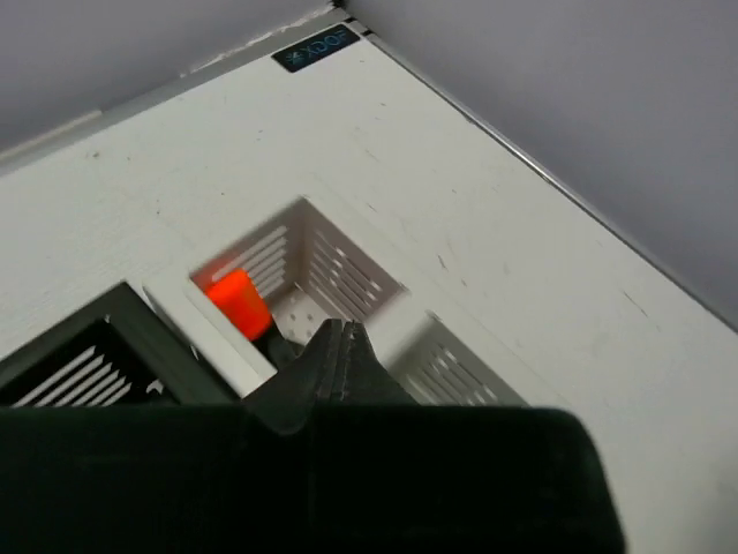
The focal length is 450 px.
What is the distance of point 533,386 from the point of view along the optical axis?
8.57 inches

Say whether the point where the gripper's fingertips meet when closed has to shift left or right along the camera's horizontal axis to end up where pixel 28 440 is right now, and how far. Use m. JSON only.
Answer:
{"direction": "left", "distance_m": 0.019}

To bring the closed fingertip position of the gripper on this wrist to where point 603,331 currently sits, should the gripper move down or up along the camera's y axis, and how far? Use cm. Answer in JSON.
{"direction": "down", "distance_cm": 2.8}

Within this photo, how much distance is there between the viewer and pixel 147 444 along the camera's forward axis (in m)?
0.032

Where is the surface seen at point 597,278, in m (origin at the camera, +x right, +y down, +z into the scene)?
(0.224, -0.003, 0.424)

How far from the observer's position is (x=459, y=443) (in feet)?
0.106

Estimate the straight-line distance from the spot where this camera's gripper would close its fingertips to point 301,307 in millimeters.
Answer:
185

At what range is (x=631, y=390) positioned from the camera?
0.374 metres

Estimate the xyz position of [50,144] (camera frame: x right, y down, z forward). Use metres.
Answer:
(-0.270, -0.119, 0.389)

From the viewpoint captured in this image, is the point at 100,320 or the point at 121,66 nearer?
the point at 100,320

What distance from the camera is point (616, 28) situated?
1.319 feet

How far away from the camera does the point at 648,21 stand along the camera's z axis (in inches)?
15.09

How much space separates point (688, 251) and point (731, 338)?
9.8 cm

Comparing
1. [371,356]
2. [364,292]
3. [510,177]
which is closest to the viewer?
[371,356]

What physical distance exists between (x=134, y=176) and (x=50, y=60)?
0.106 meters

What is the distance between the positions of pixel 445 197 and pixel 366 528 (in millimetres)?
426

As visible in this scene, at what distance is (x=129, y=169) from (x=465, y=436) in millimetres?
423

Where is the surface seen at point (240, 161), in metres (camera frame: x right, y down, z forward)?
(-0.109, -0.109, 0.411)

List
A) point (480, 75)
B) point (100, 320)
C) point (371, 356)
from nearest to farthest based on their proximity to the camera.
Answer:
point (371, 356)
point (100, 320)
point (480, 75)

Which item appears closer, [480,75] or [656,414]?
[656,414]

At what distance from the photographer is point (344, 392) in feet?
0.288

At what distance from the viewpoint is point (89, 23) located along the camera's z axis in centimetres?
36.0

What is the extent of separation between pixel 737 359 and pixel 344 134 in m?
0.423

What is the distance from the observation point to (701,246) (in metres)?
0.457

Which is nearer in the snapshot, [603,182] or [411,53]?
[603,182]

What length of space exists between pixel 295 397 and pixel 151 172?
0.366 m

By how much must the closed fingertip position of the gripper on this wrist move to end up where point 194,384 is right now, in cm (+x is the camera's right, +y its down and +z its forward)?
(-6.5, 2.7, 4.1)
